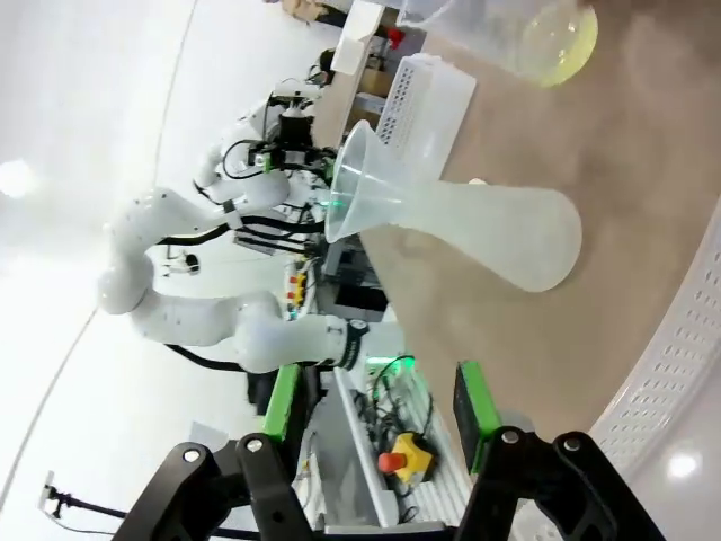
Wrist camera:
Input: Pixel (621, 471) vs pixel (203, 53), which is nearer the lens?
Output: pixel (621, 471)
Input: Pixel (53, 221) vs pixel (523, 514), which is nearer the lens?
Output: pixel (523, 514)
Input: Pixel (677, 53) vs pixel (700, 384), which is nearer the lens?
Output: pixel (700, 384)
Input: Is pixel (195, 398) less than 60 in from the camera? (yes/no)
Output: no
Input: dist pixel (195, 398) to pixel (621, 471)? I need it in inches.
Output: approx. 110.8 in
